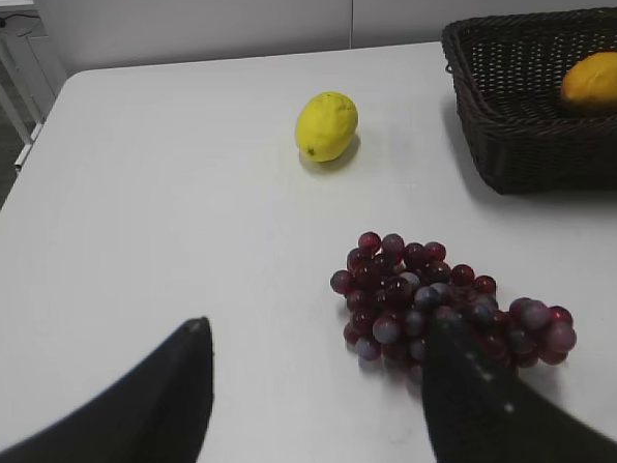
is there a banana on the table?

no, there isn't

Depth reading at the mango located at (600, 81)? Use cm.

46.1 centimetres

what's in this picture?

a white table with a bunch of dark red grapes, a yellow fruit and a dark brown basket holding an orange-yellow item, with dark gripper fingers at the bottom.

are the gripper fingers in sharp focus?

no, they're blurry

